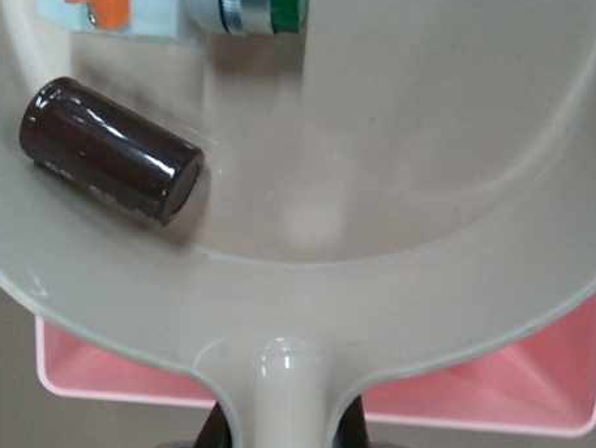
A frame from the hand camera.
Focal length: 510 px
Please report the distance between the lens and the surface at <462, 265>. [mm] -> 167 mm
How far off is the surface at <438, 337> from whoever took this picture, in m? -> 0.144 m
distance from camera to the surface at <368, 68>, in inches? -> 7.2 in
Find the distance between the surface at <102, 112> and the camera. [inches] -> 6.6 in
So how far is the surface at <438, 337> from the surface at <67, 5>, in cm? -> 15.5 cm
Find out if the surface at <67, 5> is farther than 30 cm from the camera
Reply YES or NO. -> NO
